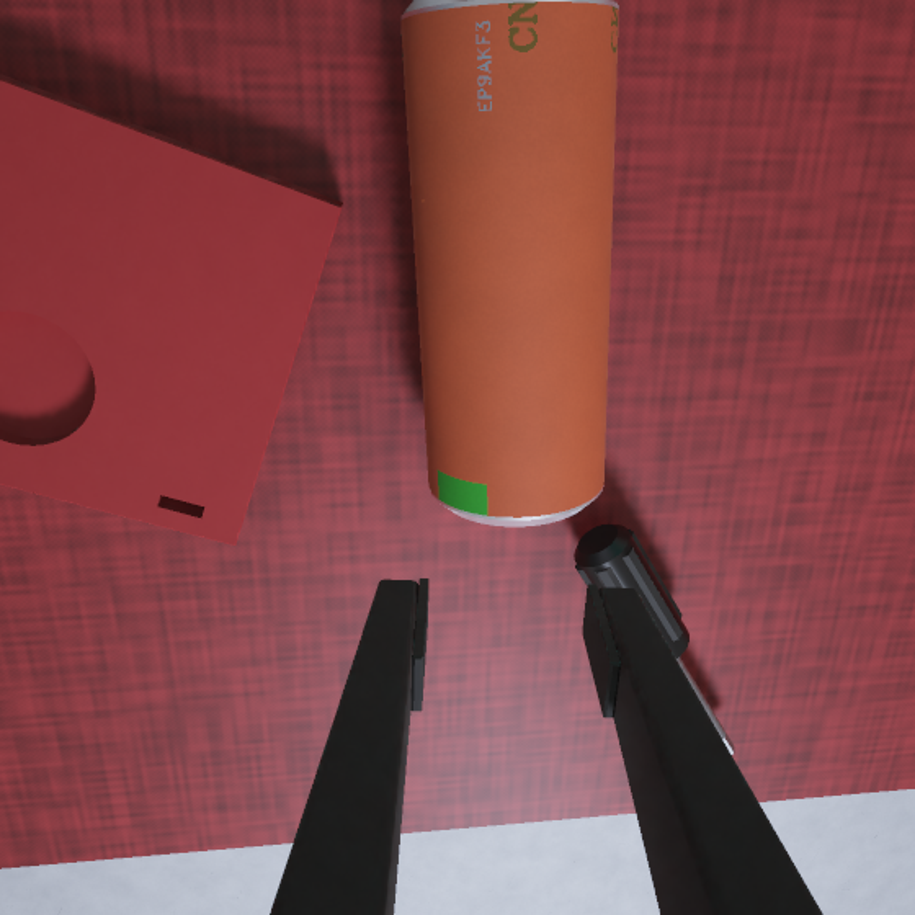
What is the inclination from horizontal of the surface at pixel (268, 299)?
0°.
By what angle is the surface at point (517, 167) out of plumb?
83°.
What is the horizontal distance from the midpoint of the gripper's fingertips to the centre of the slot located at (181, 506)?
9 cm.
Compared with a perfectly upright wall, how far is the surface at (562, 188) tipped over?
73°.
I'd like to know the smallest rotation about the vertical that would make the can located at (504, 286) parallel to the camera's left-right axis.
88°.
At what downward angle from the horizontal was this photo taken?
67°.
